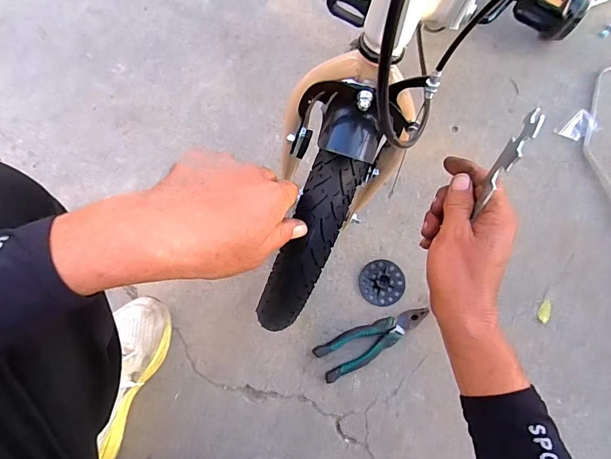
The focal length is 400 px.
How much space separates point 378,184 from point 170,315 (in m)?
0.408

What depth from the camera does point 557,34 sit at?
0.712 metres

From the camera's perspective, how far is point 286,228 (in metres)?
0.315

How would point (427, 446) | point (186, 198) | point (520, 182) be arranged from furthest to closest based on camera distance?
1. point (520, 182)
2. point (427, 446)
3. point (186, 198)

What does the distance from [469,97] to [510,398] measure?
59.7cm

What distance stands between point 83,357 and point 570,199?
2.426 ft

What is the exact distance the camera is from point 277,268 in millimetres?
389

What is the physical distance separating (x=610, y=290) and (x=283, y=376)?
540mm

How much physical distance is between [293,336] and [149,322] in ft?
0.733

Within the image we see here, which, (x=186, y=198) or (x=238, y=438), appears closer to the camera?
(x=186, y=198)

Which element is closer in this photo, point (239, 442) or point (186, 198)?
point (186, 198)

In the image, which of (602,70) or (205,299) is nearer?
(205,299)

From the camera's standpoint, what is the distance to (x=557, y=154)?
2.304 ft

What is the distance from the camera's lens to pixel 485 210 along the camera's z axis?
31.9 centimetres

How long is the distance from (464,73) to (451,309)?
0.583 metres

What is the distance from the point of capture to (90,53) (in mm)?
788

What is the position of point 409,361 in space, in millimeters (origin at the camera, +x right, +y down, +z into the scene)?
(164, 208, 627)

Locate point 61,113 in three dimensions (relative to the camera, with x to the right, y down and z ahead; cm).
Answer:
(-46.1, -22.0, 75.2)

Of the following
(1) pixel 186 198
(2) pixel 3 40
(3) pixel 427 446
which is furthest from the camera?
(2) pixel 3 40

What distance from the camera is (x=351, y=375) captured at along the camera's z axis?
624 millimetres

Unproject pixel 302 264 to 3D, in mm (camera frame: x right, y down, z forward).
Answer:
(-3, 33, 371)

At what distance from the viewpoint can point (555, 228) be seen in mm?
659

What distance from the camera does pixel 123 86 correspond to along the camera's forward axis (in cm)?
76.6
